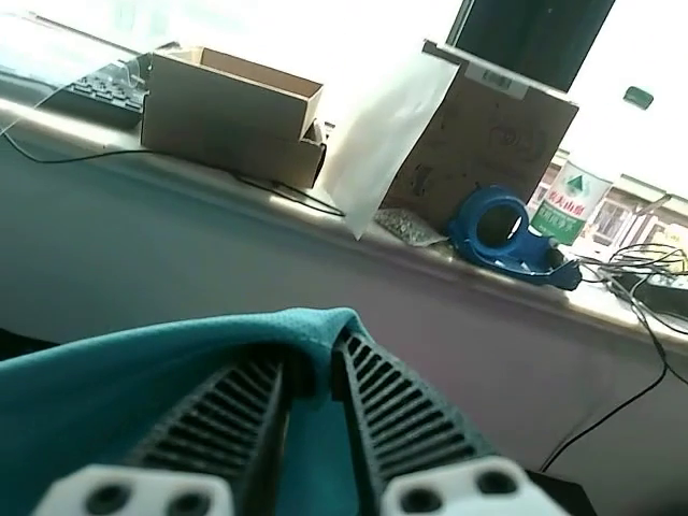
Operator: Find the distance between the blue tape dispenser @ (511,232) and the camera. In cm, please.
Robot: 60.8cm
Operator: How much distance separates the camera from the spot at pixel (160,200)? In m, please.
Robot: 0.529m
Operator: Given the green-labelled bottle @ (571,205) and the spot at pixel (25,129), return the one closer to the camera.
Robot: the spot at pixel (25,129)
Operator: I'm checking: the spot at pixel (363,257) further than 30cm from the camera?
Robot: yes
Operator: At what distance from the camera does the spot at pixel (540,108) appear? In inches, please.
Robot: 21.9in
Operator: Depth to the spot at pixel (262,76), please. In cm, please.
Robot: 74.1cm
